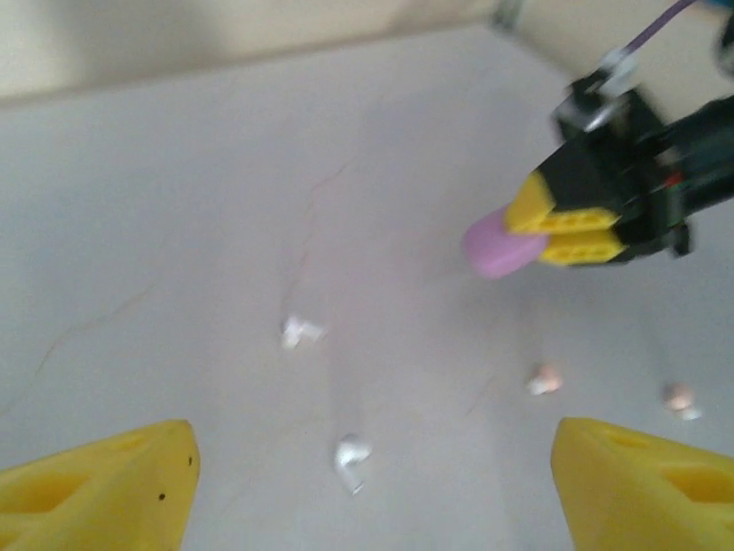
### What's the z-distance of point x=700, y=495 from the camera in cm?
7.0 centimeters.

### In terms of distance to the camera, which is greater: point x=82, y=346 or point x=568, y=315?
Point x=568, y=315.

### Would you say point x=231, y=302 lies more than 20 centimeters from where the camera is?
Yes.

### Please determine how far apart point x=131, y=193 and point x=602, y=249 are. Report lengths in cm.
38.7 centimeters.

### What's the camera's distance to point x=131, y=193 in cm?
40.3 centimeters.

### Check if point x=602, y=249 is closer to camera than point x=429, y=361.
Yes.

